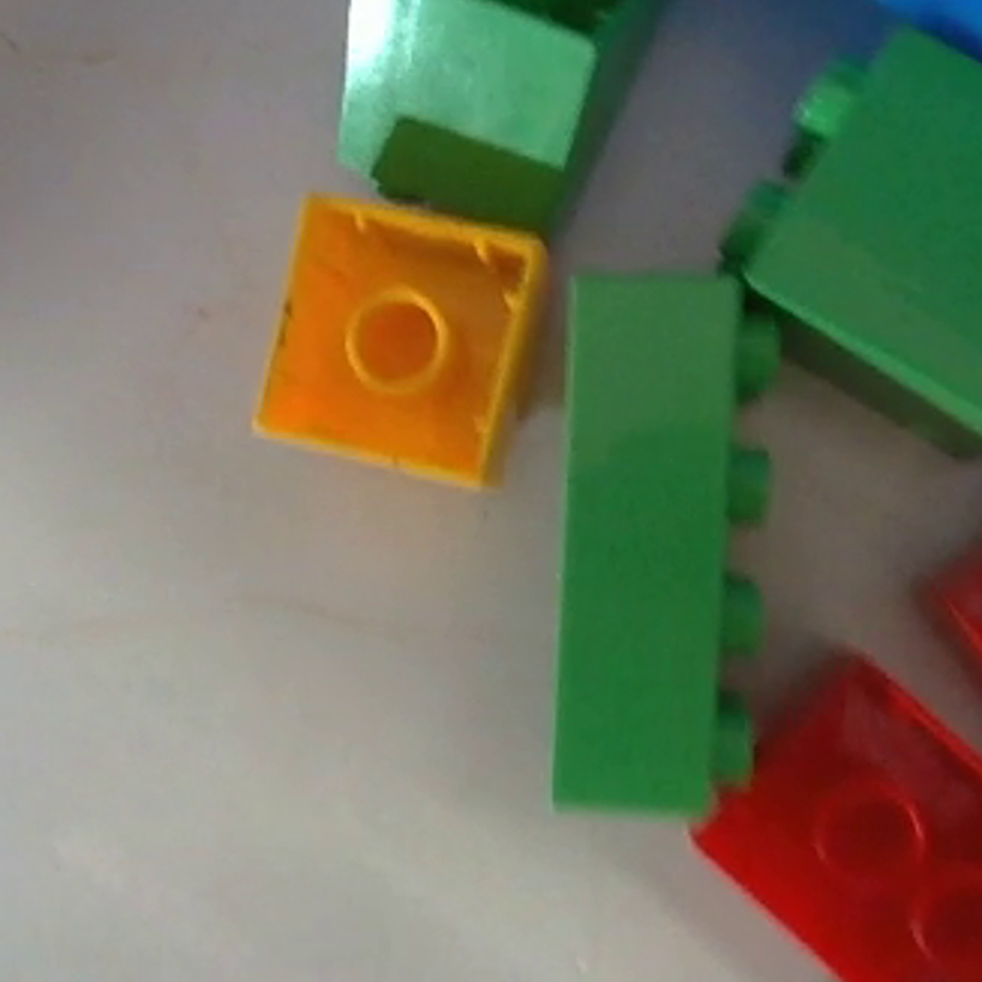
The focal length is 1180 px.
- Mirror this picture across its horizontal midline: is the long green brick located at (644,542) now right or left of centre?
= right
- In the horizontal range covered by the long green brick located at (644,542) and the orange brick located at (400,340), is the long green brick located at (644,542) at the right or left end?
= right
